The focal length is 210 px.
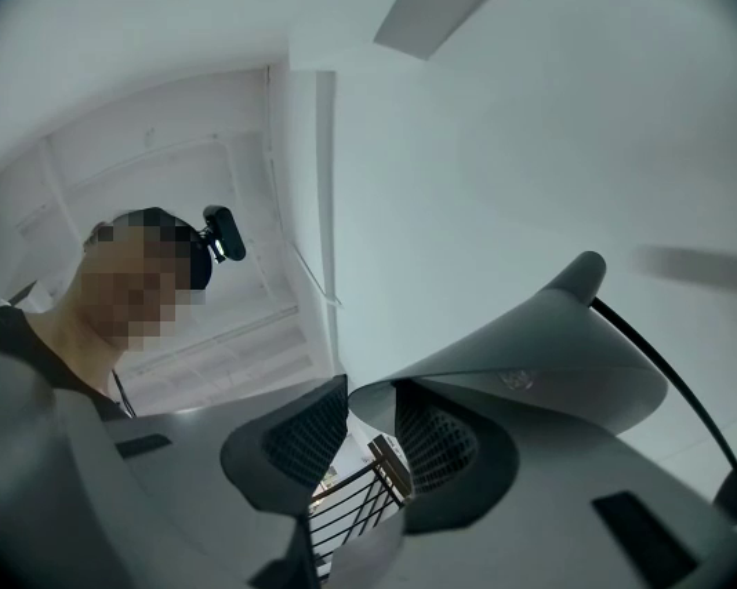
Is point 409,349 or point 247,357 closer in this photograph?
point 409,349

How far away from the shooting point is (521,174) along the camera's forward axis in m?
0.25

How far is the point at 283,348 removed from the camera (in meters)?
3.61

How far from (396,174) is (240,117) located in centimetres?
137.9

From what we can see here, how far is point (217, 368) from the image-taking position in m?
2.95

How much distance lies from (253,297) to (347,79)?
256.3cm

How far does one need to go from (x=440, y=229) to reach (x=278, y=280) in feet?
7.99

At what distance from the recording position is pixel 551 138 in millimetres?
183

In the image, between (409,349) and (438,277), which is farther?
(409,349)

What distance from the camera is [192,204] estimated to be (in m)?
1.23

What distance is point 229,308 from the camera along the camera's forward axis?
93.72 inches

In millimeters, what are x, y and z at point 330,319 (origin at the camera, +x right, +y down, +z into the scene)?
(-278, 185, 1524)

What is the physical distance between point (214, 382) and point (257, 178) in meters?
3.56

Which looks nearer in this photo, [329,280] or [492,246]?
[492,246]

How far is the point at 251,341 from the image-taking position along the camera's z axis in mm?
3011

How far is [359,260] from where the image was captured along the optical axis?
850mm

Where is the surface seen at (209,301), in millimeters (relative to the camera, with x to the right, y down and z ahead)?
(-1874, 117, 2132)

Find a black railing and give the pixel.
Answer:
(345, 505)
